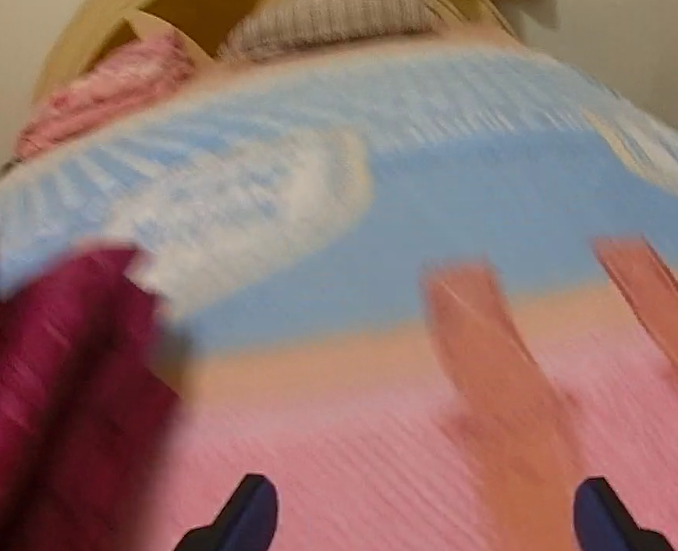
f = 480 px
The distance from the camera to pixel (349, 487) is 8in.
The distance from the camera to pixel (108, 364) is 9in.
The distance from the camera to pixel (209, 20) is 58in.
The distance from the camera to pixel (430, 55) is 37in.
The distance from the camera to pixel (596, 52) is 59in.
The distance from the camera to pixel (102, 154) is 34in.
